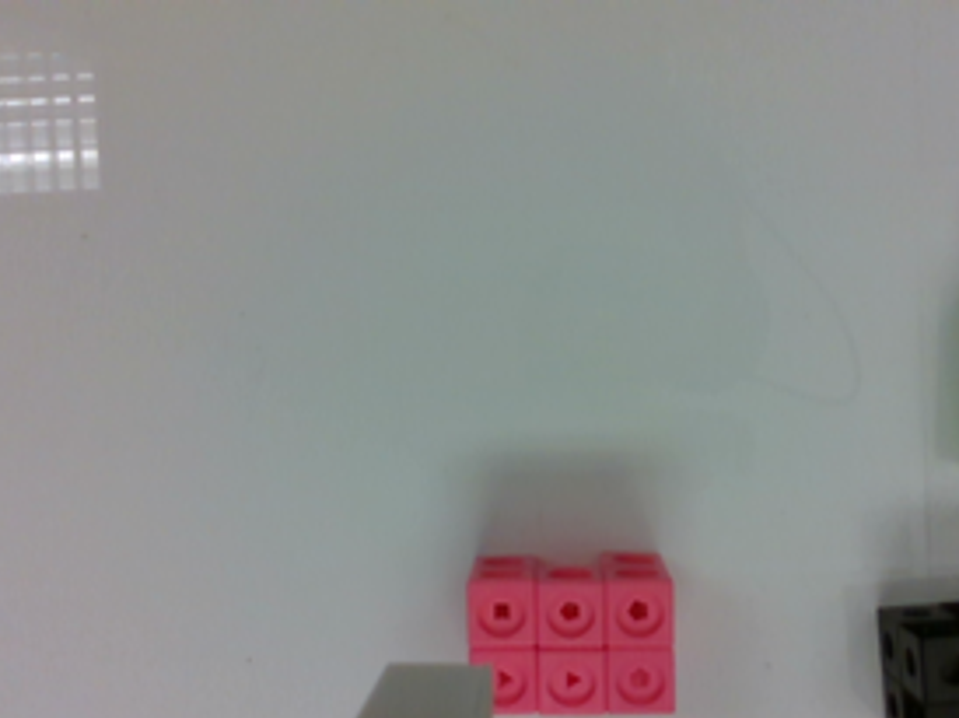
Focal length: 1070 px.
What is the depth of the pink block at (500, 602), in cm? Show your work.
Actual size ≈ 1.8 cm
Edge pixels: (470, 602), (533, 602)
Size in the image = 533 - 470 = 63 px
Distance from the camera = focal length × actual size / size in the image = 1070 × 1.8 / 63 = 30.6 cm
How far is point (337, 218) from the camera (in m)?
0.334
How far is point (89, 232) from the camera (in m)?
0.334
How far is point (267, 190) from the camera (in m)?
0.334
